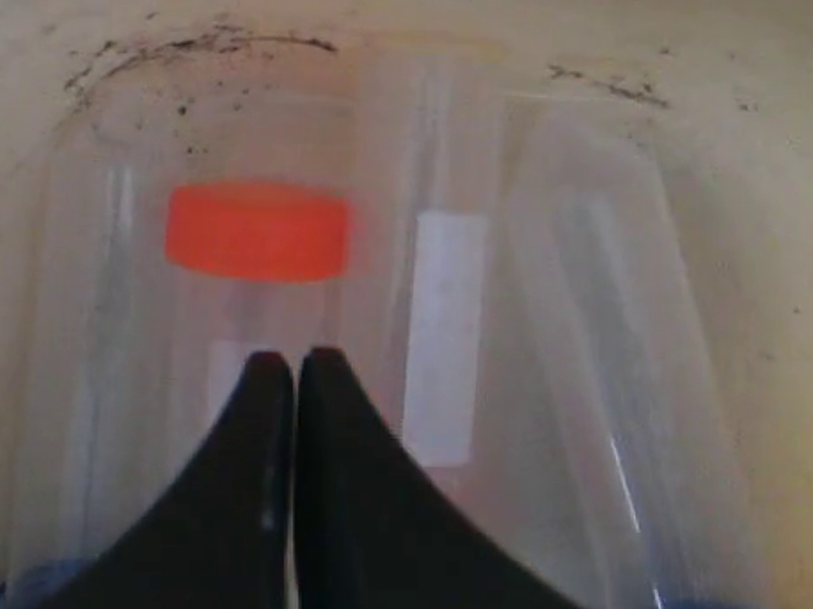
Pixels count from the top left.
Q: How far would my fingertips travel in a straight line to get to the orange cap, in mm? Roughly is fine.
A: ~43 millimetres
